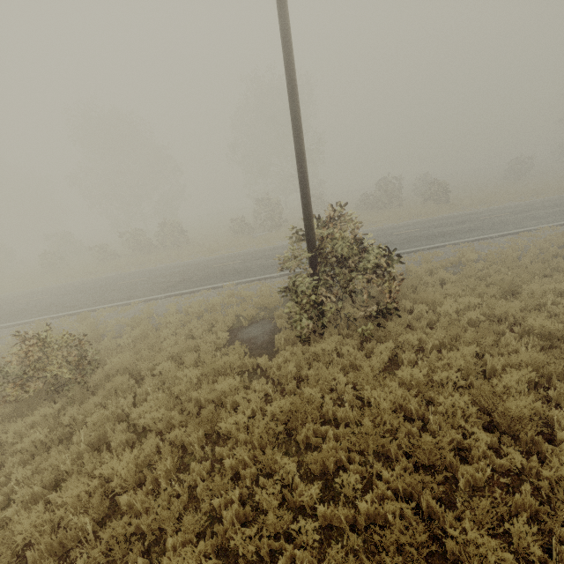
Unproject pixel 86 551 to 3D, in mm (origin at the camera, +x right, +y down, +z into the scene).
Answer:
(-2820, 3890, 4074)

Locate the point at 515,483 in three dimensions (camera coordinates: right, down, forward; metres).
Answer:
(3.43, 2.96, 4.14)

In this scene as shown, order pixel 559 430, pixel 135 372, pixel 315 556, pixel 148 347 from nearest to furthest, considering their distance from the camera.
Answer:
pixel 315 556, pixel 559 430, pixel 135 372, pixel 148 347

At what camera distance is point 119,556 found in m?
3.91

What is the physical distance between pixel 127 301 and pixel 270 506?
12.5 m

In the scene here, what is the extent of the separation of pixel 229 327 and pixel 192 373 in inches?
123

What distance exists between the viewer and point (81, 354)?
8031mm

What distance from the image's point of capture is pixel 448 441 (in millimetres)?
4465

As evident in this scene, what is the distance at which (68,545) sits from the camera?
4242 mm

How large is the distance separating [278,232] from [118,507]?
75.4 ft

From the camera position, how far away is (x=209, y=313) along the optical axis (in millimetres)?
10609

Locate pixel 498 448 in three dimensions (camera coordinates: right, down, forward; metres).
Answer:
(3.57, 2.76, 4.66)

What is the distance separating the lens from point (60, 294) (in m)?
16.9

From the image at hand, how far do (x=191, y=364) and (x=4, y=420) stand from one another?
441 centimetres

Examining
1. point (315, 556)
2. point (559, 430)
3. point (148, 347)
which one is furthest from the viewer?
point (148, 347)

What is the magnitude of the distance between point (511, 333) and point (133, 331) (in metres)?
11.2

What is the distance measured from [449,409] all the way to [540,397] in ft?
6.67

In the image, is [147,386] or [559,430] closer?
[559,430]

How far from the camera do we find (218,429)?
217 inches

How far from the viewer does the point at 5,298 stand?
18359mm

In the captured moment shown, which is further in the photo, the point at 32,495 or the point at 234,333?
the point at 234,333

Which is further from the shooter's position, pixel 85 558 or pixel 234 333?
pixel 234 333
